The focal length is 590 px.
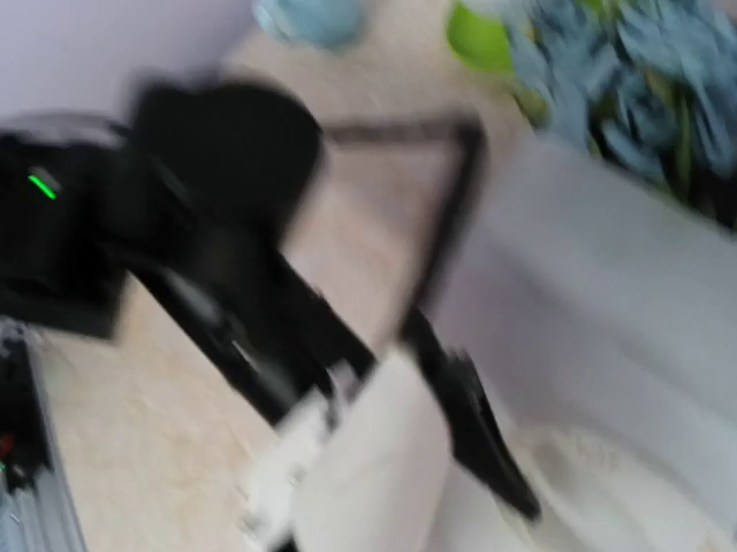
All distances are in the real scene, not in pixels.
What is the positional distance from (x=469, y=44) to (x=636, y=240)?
0.891 feet

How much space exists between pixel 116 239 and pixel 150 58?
57.3cm

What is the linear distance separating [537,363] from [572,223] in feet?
0.246

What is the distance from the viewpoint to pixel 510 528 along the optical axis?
10.89 inches

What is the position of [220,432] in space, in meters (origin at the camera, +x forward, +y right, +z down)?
(0.439, -0.110, 0.121)

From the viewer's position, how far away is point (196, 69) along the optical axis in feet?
2.415

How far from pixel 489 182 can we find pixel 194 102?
10.50 inches

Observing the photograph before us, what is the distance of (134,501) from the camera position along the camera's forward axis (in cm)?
45.3

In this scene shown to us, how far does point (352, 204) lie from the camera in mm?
472

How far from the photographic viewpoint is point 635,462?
0.239m

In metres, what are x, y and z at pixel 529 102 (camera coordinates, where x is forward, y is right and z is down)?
(0.340, 0.100, -0.105)

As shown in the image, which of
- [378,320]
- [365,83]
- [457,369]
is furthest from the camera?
[365,83]

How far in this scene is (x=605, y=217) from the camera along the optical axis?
0.284 metres

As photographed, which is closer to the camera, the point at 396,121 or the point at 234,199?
the point at 234,199

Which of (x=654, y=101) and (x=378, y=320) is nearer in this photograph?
(x=654, y=101)

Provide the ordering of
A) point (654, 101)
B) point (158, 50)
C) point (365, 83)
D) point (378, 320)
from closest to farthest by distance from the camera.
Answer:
1. point (654, 101)
2. point (378, 320)
3. point (365, 83)
4. point (158, 50)

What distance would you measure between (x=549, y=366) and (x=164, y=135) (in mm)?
209

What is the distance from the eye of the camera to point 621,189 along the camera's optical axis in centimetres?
28.3

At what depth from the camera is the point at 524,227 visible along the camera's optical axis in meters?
0.313

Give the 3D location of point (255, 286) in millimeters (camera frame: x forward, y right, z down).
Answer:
(225, -42, 4)

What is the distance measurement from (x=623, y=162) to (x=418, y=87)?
0.246 meters

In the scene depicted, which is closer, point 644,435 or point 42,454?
point 644,435

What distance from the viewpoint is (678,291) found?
252mm
